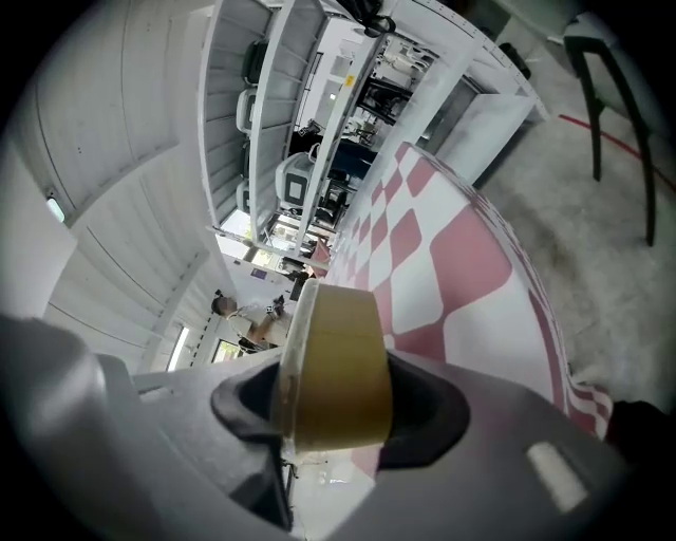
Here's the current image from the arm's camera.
Relative to the camera, the point at [472, 296] sits at a depth of 119 mm.
Looking at the point at [210, 298] and the point at [459, 240], the camera sits closer to the point at [459, 240].
The point at [332, 357] appears at a camera distance of 83 mm.
The vector from the point at [210, 298] to the point at [252, 287] has a length of 802 mm.
Relative to the camera, the point at [325, 346] sits at a depth of 88 mm.
Checking the point at [252, 287] against the point at [263, 202], the one with less depth is the point at [263, 202].
The vector from the point at [325, 346] to the point at [263, 202] has a length of 1253 mm.
